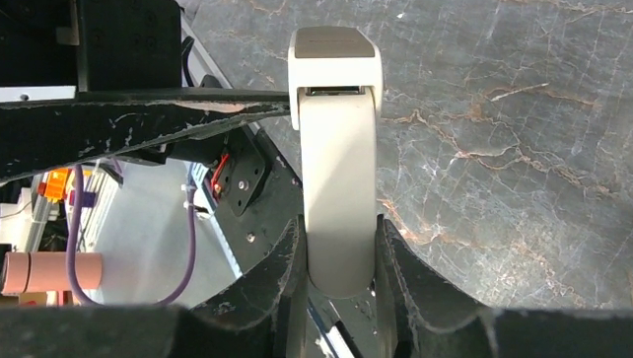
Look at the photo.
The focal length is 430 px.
**Which of these is closer to the viewer: the point at (623,98) or the point at (498,140)?**
the point at (623,98)

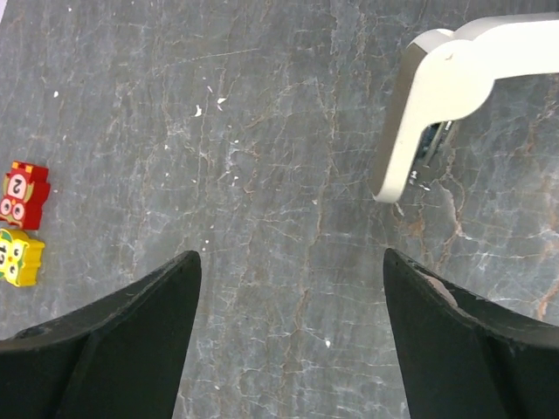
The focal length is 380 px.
**Which of these is closer to the viewer: the point at (540,27) or the point at (312,92)?**
the point at (540,27)

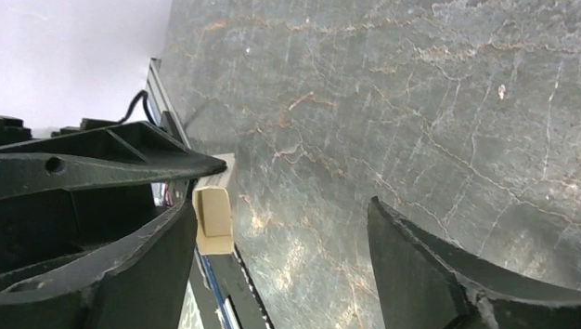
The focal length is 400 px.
**Which of these is closer to the viewer: the point at (470,286) or the point at (176,295)?**
the point at (470,286)

